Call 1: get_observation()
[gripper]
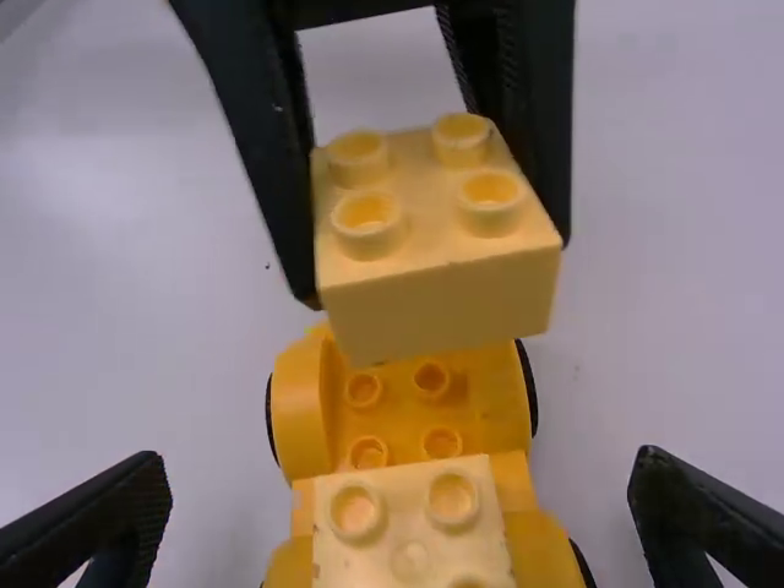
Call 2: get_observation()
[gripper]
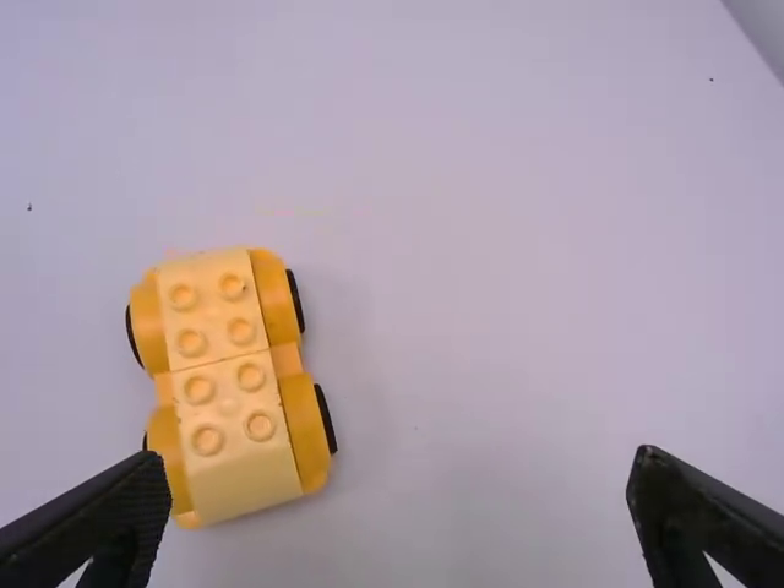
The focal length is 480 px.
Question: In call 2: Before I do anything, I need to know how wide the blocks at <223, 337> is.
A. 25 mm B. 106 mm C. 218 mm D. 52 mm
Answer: D

